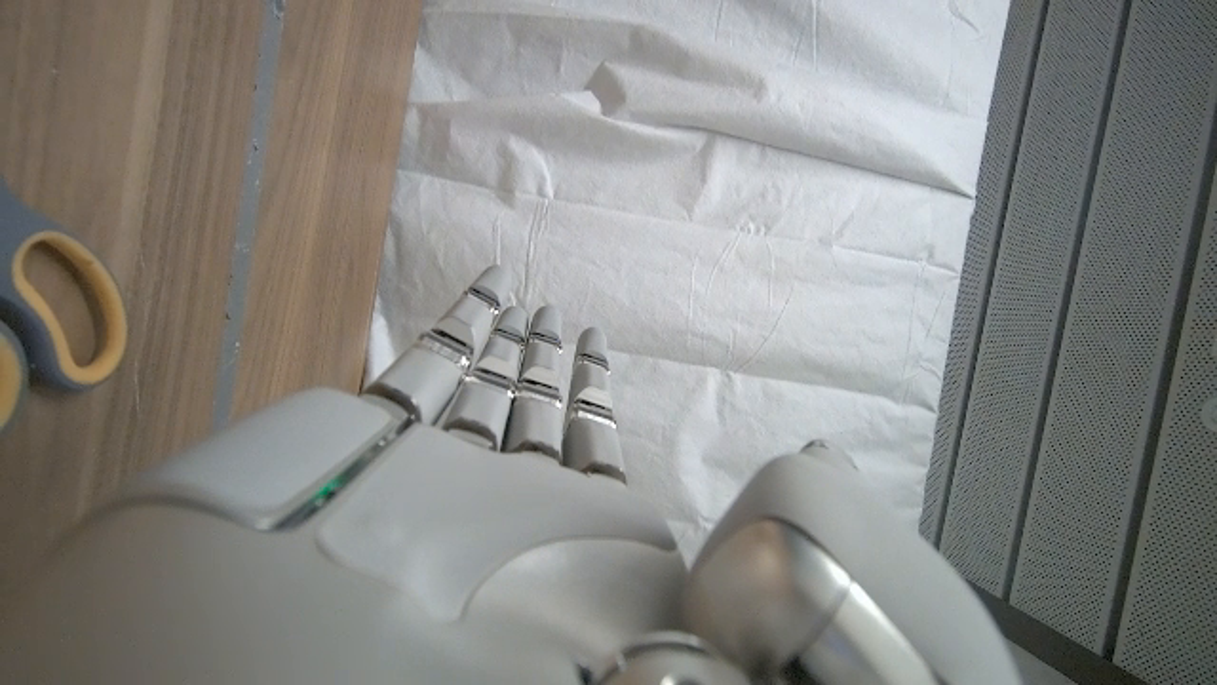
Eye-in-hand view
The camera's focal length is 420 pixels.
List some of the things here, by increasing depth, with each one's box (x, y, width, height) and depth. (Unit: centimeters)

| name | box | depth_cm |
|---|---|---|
| white crumpled sheet | [367, 0, 639, 556] | 62.8 |
| gray perforated metal panel | [939, 0, 185, 597] | 117.1 |
| gray perforated metal panel | [918, 0, 126, 544] | 128.5 |

